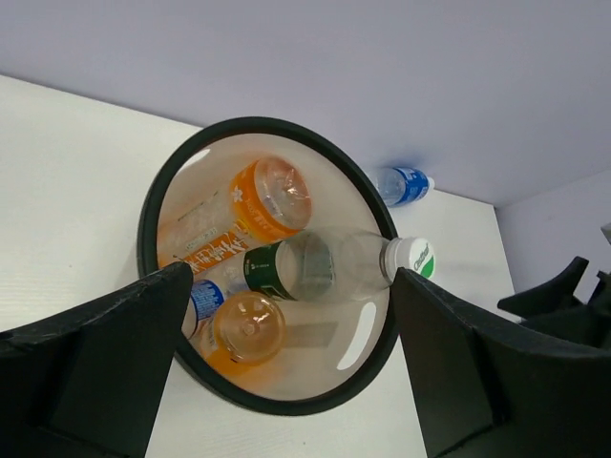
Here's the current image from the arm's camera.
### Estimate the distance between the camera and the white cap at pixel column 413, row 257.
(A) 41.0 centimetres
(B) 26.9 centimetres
B

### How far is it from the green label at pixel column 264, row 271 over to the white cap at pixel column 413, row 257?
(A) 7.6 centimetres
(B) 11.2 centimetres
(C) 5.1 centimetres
B

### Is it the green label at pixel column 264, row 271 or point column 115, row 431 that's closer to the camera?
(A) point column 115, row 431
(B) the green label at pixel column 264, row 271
A

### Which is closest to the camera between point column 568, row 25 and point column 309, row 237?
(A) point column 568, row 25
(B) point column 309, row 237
B

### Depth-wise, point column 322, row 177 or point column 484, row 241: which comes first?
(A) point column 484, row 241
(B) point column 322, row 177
B

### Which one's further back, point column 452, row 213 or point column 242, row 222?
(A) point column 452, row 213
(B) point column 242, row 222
A

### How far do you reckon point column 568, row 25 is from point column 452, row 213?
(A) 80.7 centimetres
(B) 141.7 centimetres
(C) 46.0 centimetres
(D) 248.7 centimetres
C

